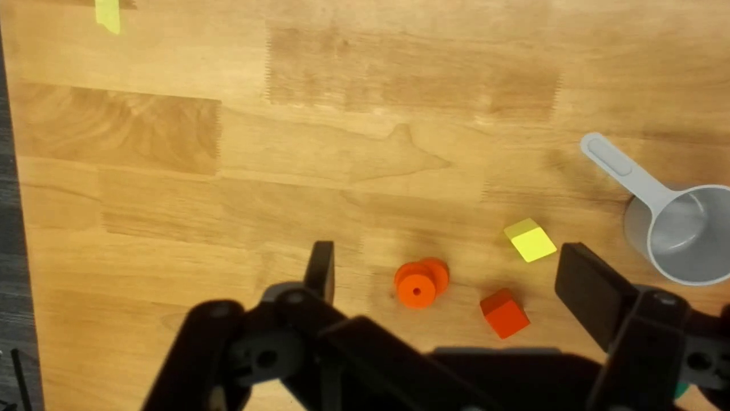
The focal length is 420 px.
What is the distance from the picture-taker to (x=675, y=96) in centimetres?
37.1

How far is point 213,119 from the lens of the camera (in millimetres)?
416

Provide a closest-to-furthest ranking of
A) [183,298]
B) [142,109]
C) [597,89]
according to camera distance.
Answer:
[597,89] < [142,109] < [183,298]

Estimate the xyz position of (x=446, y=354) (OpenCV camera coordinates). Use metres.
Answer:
(0.018, 0.033, 0.094)

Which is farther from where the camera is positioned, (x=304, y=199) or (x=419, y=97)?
(x=304, y=199)

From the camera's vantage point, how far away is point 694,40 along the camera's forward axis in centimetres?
35.9

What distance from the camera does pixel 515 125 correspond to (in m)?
0.390

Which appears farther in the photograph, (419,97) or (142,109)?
(142,109)

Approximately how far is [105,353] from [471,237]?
0.445m

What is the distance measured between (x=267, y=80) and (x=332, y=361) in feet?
1.175

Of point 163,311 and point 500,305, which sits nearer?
point 500,305

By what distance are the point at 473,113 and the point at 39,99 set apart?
1.435 feet

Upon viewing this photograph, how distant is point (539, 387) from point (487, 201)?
1.105 ft

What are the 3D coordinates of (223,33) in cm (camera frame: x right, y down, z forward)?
(-13.6, -16.5, 39.6)

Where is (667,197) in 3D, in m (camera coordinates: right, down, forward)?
(0.241, -0.008, 0.336)

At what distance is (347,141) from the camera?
40.8cm

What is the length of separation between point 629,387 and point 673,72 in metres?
0.395

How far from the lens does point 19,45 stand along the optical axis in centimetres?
41.8

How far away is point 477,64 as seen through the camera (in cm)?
38.0

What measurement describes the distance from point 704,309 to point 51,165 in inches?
26.92

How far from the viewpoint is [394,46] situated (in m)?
0.384

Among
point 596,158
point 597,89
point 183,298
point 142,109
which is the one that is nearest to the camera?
point 596,158

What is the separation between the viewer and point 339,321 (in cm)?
9.9
